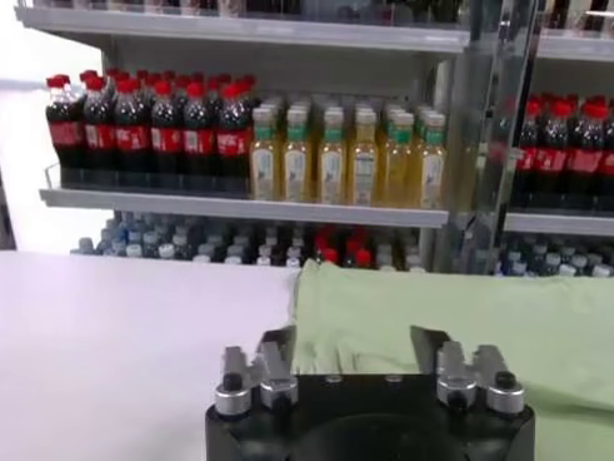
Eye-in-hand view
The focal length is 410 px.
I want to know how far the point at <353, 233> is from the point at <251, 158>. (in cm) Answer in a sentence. I get 32.7 cm.
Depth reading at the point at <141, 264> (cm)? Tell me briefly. 42.9 cm from the camera.
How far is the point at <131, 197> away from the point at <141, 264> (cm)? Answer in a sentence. It's about 52.9 cm.
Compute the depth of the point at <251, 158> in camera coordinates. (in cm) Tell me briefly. About 88.8 cm.
